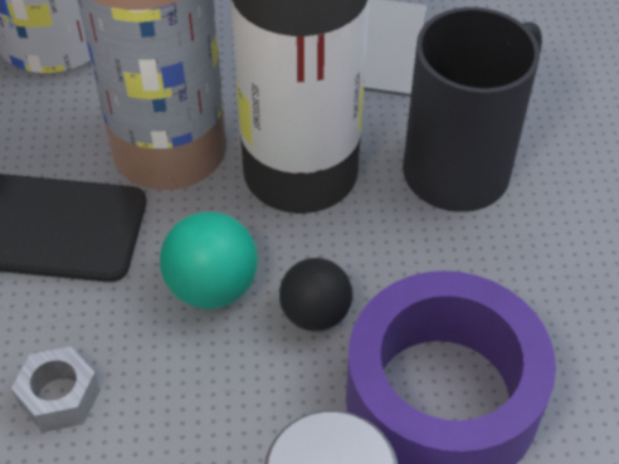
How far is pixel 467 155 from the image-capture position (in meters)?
0.628

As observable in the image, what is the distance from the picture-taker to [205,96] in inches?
25.04

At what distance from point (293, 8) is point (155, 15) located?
0.265 feet

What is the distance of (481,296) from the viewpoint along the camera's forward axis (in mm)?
575

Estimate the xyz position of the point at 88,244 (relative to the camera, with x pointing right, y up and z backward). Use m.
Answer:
(-0.134, -0.008, -0.645)

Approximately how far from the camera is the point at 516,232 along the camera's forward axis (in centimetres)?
66.3

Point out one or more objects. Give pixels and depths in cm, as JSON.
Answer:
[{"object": "nut", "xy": [47, 372], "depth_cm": 58.9}, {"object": "ball", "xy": [316, 294], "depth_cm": 58.6}]

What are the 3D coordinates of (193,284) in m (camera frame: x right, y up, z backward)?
(-0.065, -0.030, -0.589)

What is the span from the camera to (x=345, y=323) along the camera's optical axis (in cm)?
62.1

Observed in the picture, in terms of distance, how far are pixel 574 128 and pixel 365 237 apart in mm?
175

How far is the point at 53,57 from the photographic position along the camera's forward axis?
0.727 meters

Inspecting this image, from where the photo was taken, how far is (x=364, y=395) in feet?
1.765

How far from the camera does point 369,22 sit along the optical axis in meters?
0.776
